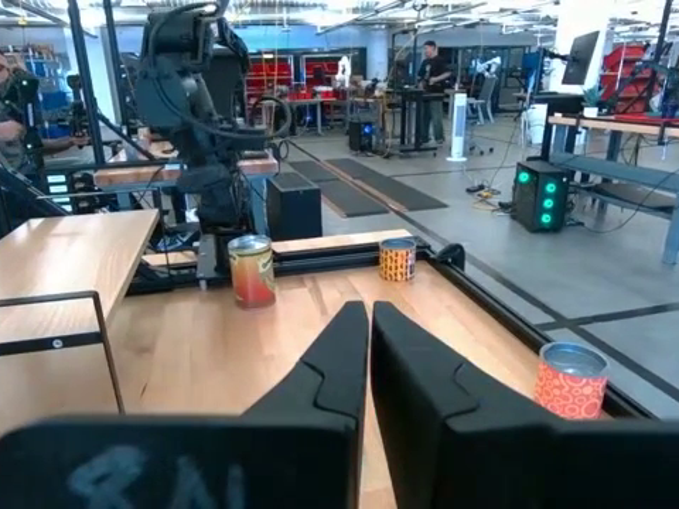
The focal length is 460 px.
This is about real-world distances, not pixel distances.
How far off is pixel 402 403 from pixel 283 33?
5.49m

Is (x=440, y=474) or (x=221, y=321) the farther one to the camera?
(x=221, y=321)

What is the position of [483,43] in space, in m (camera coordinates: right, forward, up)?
(1.573, 5.081, 2.326)

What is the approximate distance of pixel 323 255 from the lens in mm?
899

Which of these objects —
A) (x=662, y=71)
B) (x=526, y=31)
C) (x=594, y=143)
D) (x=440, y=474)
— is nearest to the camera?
(x=440, y=474)

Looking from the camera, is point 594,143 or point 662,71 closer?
point 662,71

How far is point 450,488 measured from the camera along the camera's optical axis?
0.199ft

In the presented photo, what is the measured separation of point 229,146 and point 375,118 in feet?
16.76

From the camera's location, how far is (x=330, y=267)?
2.838 ft

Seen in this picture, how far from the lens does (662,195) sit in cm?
350.0

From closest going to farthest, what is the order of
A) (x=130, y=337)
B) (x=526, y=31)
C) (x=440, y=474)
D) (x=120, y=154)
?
(x=440, y=474)
(x=130, y=337)
(x=120, y=154)
(x=526, y=31)

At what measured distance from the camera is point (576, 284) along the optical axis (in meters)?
2.84

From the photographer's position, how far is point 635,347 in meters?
2.18

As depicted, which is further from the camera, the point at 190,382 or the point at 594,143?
the point at 594,143

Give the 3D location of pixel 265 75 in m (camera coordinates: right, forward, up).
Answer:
(-0.822, 4.988, 1.970)

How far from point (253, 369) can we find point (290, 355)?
2.10 inches

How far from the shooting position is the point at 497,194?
4.62m

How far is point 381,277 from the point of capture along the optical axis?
824 mm

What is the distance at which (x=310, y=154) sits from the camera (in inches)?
214.10

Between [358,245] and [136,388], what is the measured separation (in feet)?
1.72

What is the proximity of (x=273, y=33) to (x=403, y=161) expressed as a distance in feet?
6.70

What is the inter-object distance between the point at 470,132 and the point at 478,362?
542.3 centimetres

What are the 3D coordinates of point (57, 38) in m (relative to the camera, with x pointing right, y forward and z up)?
(-2.509, 3.901, 1.917)
